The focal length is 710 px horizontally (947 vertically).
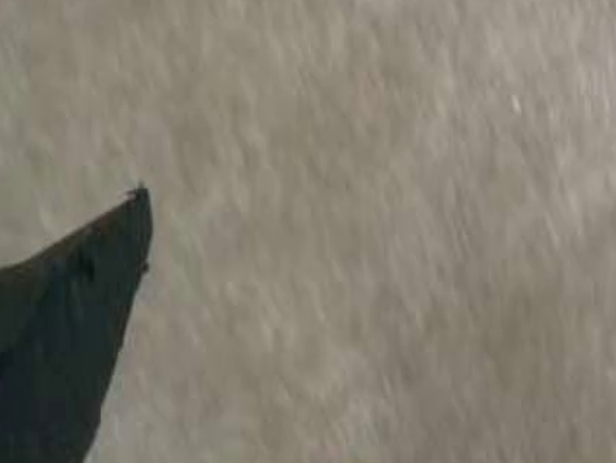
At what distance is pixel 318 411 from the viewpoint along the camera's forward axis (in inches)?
12.70

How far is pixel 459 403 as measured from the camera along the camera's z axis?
0.308 m

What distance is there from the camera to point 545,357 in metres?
0.308

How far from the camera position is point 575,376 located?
12.02 inches

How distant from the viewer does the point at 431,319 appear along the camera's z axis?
0.321m

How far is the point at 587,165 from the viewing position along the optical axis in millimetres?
330

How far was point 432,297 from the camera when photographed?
323 millimetres

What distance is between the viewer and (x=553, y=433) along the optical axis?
0.302 m

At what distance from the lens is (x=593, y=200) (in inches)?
12.80
